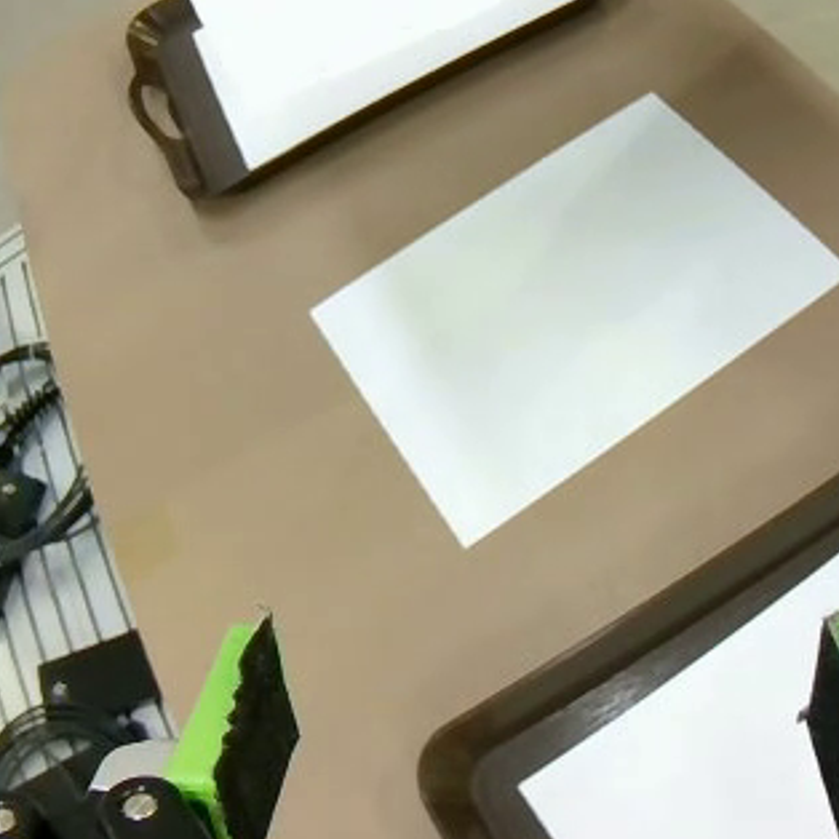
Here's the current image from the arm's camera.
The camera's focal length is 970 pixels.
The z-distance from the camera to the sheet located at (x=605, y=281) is 62.2cm.
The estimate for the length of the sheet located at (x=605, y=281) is 29.5cm.
